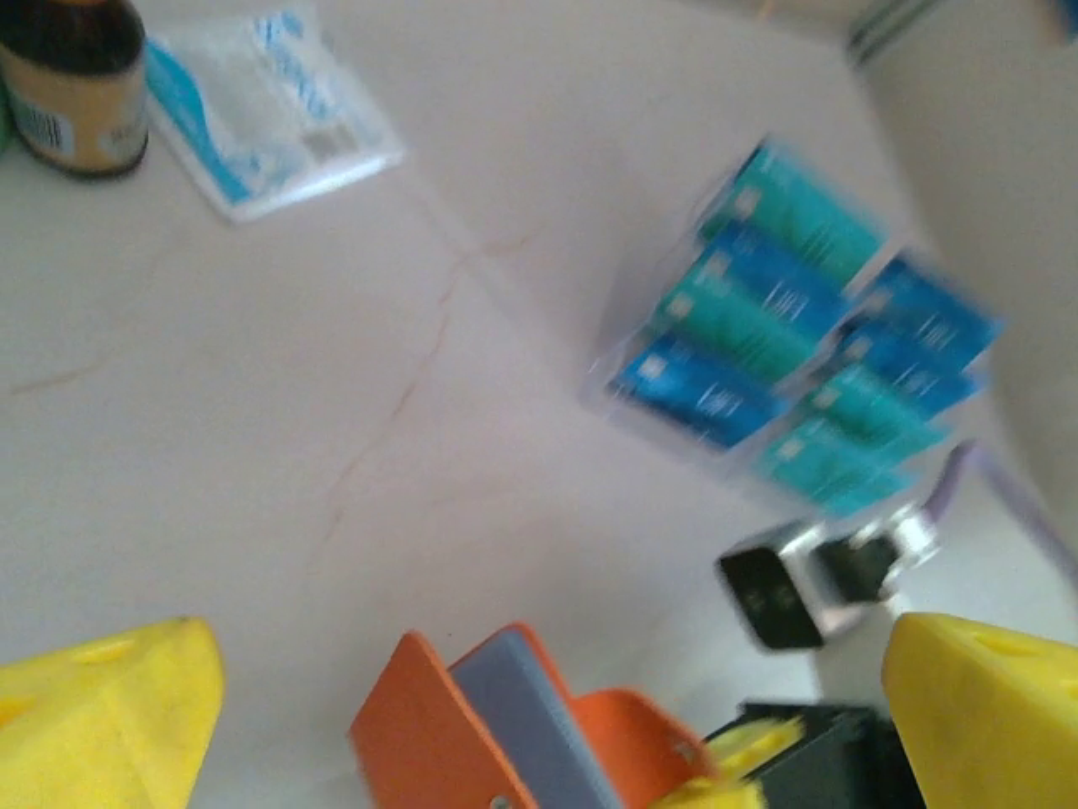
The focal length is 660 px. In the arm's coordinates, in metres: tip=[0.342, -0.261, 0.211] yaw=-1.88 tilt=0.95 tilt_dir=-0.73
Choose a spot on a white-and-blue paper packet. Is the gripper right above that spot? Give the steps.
White-and-blue paper packet: pixel (261, 110)
Spot straight below the gripper: (301, 668)
Error right in the image ≈ -0.051 m
Error up in the image ≈ 0.245 m
Image right, in the arm's axes = (cos(yaw), sin(yaw)) = (cos(-1.88), sin(-1.88)) = (-0.304, -0.953)
Image up, in the arm's axes = (-sin(yaw), cos(yaw)) = (0.953, -0.304)
Move = error right × image right + error up × image up = -0.051 × (-0.304, -0.953) + 0.245 × (0.953, -0.304) = (0.249, -0.026) m
Goal = tip + move = (0.342, -0.261) + (0.249, -0.026) = (0.591, -0.287) m
Length of the move = √(0.249² + (-0.026)²) = 0.250 m
Lined up (within 0.02 m)? 0.250 ≥ 0.02, so no
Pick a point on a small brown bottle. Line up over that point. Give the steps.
Small brown bottle: pixel (73, 76)
Spot straight below the gripper: (301, 668)
Error right in the image ≈ -0.108 m
Error up in the image ≈ 0.184 m
Image right, in the arm's axes = (cos(yaw), sin(yaw)) = (cos(-1.88), sin(-1.88)) = (-0.304, -0.953)
Image up, in the arm's axes = (-sin(yaw), cos(yaw)) = (0.953, -0.304)
Move = error right × image right + error up × image up = -0.108 × (-0.304, -0.953) + 0.184 × (0.953, -0.304) = (0.208, 0.047) m
Goal = tip + move = (0.342, -0.261) + (0.208, 0.047) = (0.550, -0.214) m
Length of the move = √(0.208² + 0.047²) = 0.213 m
Lined up already (within 0.02 m)? 0.213 ≥ 0.02, so no
